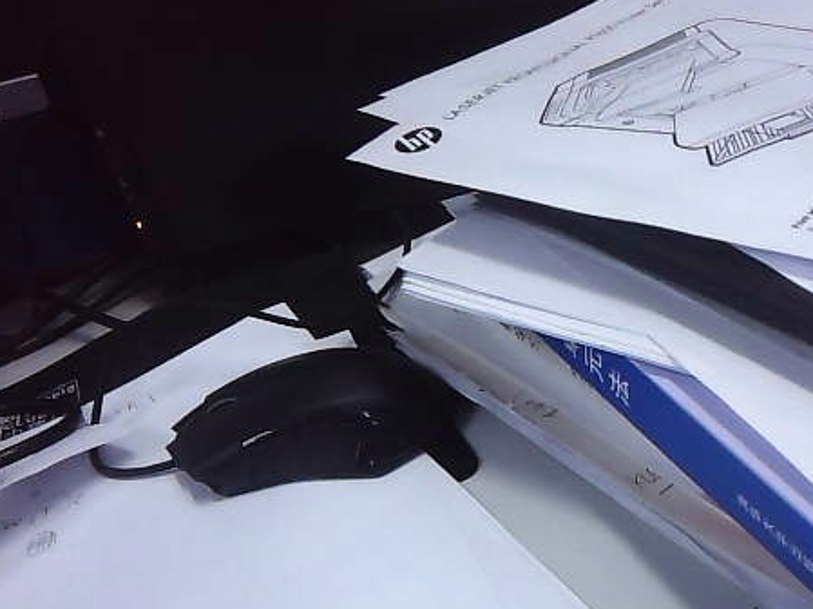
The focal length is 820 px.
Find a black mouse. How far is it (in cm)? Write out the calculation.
Pixel: (328, 414)
Edge pixels: (176, 436), (449, 399)
Span in the image = sqrt((449 - 176)^2 + (436 - 399)^2) = 275 px
True span ≈ 11.4 cm
Distance = focal length * true span / span in the image = 820 * 11.4 / 275 = 34.0 cm
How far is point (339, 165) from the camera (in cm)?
46.7
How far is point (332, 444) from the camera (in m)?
0.335
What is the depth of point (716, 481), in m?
0.231
